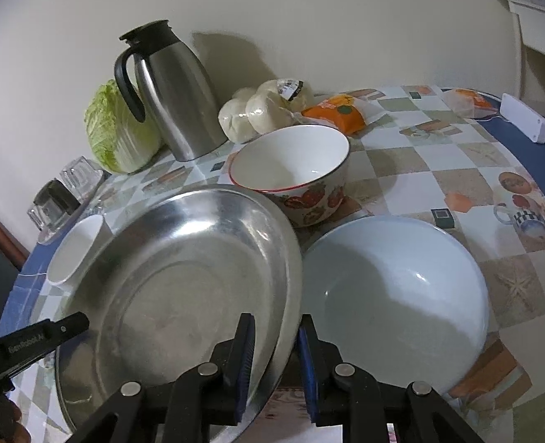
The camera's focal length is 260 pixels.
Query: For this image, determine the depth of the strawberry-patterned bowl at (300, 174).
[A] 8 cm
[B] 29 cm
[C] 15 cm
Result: B
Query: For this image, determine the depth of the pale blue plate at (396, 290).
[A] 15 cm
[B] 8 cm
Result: A
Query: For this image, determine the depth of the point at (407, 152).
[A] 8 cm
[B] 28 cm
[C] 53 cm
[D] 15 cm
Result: B
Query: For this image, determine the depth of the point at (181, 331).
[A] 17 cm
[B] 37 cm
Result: A
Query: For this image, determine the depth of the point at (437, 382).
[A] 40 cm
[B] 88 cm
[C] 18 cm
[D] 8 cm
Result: D
